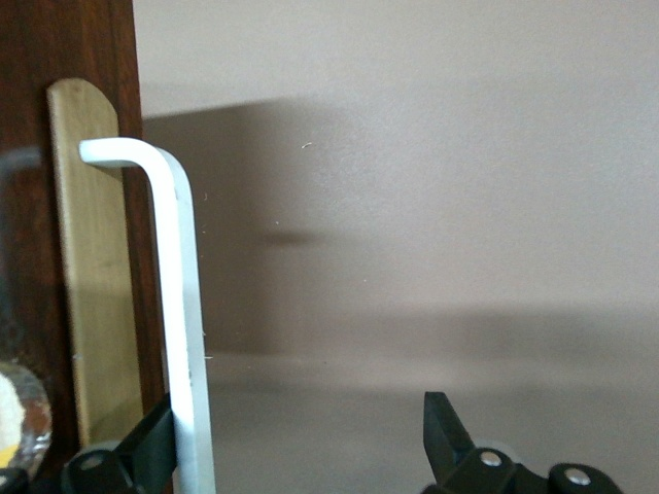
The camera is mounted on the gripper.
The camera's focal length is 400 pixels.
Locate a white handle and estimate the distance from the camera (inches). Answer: column 185, row 340, 4.9 inches
